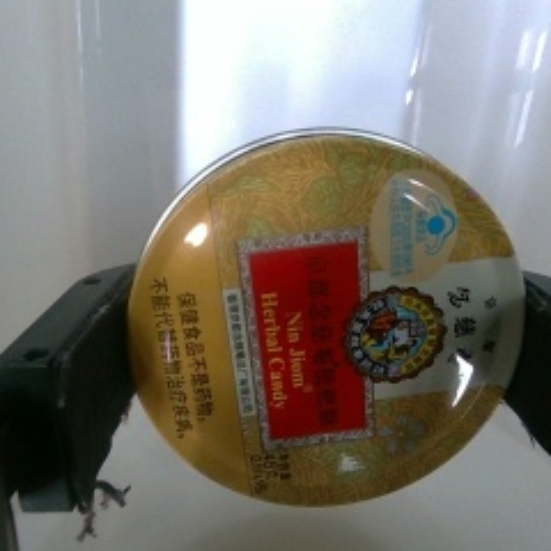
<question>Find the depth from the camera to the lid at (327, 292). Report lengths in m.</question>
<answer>0.080 m</answer>
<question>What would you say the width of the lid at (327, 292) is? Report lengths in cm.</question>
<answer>6.6 cm</answer>
